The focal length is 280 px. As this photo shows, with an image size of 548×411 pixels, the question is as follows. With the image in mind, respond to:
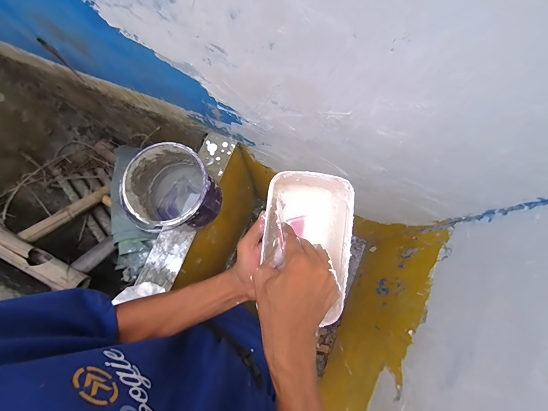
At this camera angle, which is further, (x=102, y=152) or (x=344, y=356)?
(x=102, y=152)

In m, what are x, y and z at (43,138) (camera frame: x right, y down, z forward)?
(-0.948, -0.277, 1.157)

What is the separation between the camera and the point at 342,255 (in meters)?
0.362

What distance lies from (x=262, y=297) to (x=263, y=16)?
13.15 inches

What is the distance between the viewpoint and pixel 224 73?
510 millimetres

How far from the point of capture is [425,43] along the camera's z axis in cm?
29.8

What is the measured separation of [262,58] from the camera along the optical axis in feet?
1.404

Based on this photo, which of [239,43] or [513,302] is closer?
[239,43]

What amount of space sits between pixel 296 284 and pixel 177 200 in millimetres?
592

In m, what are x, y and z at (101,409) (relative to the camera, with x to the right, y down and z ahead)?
(-0.135, 0.160, 0.220)

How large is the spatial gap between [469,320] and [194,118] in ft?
2.642

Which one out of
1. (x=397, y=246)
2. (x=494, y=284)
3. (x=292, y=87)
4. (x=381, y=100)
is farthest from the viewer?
(x=397, y=246)

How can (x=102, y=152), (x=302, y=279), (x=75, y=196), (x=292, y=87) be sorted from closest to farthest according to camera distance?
(x=302, y=279), (x=292, y=87), (x=75, y=196), (x=102, y=152)

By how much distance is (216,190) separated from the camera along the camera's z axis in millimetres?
711

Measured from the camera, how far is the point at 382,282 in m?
1.062

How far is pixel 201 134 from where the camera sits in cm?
92.8

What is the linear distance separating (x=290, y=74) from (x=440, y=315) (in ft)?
2.013

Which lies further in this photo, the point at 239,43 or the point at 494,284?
the point at 494,284

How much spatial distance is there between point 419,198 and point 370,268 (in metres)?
0.611

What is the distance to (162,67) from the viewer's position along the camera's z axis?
0.582m

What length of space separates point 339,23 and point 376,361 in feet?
2.999

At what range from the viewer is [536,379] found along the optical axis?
0.391 m

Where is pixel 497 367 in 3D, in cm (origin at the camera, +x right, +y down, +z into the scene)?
(36.3, 26.4, 45.7)
